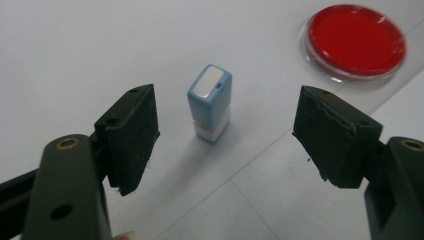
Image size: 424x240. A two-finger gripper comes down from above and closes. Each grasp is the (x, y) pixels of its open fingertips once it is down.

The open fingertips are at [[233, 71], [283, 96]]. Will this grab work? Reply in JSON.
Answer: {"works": false, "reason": "misses"}

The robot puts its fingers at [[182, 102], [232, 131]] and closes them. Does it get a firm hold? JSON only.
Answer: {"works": true}

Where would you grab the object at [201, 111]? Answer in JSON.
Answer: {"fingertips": [[183, 96], [238, 127]]}

